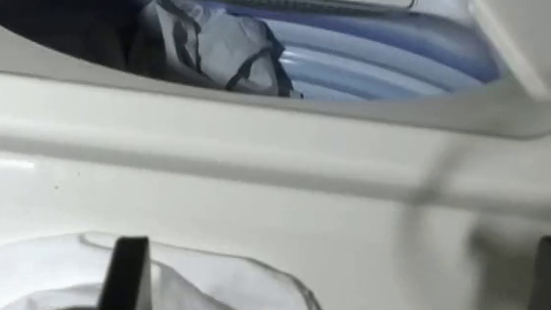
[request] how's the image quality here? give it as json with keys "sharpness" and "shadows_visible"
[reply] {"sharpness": "a bit blurry", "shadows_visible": true}
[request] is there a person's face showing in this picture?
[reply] no, there isn't
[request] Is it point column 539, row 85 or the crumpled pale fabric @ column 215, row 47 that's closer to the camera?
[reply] point column 539, row 85
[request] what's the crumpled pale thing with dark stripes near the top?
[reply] it looks like a bunched-up piece of cloth or clothing.
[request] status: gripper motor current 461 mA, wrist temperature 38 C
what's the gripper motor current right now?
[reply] 461 mA
